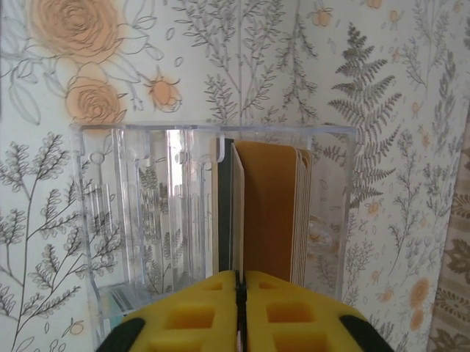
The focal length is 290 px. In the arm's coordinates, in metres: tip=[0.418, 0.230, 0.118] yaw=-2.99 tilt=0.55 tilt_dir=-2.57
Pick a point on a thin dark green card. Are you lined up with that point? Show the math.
Thin dark green card: at (225, 213)
Spot straight below the gripper: (159, 202)
Error right in the image: about 0.011 m
Error up in the image: about 0.013 m (measured in the arm's xy plane; from this camera angle, the point appears below the landing spot)
Image right, in the arm's axes = (cos(yaw), sin(yaw)) = (cos(-2.99), sin(-2.99)) = (-0.989, -0.151)
Image up, in the arm's axes = (-sin(yaw), cos(yaw)) = (0.151, -0.989)
Move = error right * image right + error up * image up = 0.011 * (-0.989, -0.151) + 0.013 * (0.151, -0.989) = (-0.009, -0.015) m
New position = tip + move = (0.418, 0.230) + (-0.009, -0.015) = (0.409, 0.215) m
Length of the move = sqrt((-0.009)^2 + (-0.015)^2) = 0.017 m
Lined up (within 0.02 m)? 0.017 < 0.02, so yes
